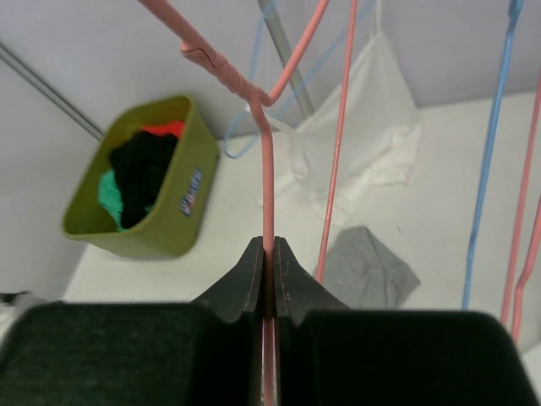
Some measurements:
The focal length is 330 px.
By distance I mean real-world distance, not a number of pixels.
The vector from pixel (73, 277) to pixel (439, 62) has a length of one hundred one centimetres.
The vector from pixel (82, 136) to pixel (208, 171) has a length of forty-six centimetres.
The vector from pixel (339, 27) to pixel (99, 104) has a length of sixty-eight centimetres.
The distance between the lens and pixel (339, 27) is sixty-two centimetres.
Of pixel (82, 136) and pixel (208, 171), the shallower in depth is pixel (208, 171).
